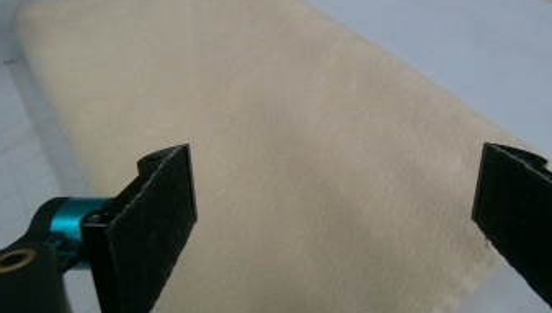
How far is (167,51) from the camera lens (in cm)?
24.8

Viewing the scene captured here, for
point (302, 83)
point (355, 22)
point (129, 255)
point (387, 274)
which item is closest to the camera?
point (129, 255)

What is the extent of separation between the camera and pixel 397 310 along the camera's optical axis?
5.25 inches

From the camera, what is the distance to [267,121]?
0.645ft

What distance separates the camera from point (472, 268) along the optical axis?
0.446 feet

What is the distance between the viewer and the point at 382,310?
0.134 meters

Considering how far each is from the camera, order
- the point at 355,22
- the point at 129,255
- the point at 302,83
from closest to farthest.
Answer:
the point at 129,255, the point at 302,83, the point at 355,22

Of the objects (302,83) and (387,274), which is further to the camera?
(302,83)

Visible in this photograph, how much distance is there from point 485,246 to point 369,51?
0.122 meters

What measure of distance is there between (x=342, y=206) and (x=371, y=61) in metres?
0.090

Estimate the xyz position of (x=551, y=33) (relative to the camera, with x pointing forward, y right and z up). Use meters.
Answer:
(0.241, 0.198, 0.089)

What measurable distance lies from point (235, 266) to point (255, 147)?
6.2cm

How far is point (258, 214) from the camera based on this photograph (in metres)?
0.165

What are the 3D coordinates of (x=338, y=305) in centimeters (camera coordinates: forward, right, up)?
(13.7, 2.5, -5.8)

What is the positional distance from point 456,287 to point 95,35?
0.279 meters

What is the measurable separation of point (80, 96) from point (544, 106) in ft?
0.941

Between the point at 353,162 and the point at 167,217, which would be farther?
the point at 353,162

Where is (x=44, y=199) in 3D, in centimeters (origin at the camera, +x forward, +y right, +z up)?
(22.0, -13.7, -2.6)

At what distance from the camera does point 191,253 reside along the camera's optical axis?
0.540 feet

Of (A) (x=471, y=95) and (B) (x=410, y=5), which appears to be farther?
(B) (x=410, y=5)

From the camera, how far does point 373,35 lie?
0.864 ft

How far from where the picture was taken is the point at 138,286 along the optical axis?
7.3cm

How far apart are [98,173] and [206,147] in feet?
0.184
